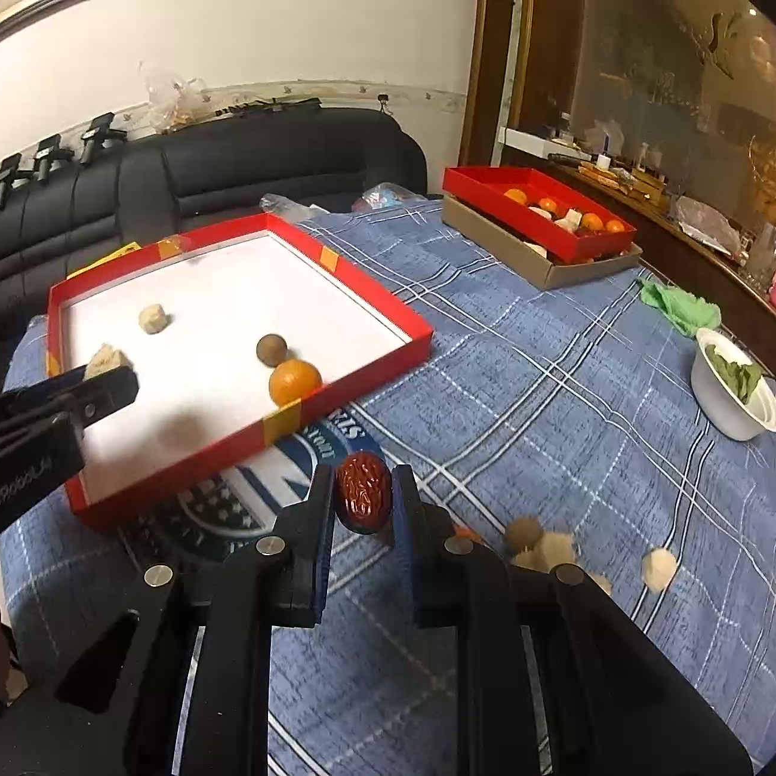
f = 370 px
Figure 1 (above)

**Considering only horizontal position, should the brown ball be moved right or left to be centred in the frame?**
Right.

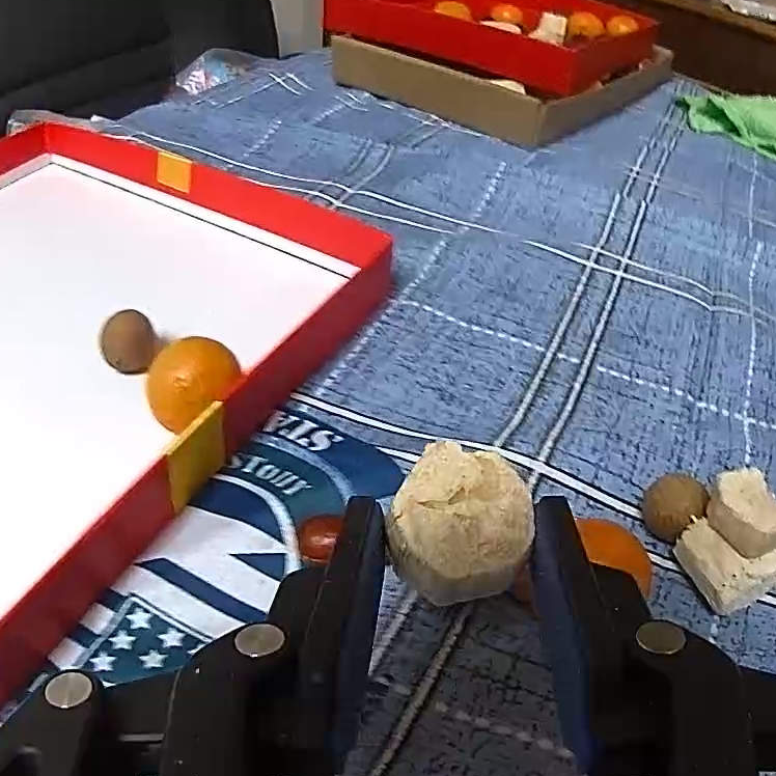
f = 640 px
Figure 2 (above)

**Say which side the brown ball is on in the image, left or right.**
Left.

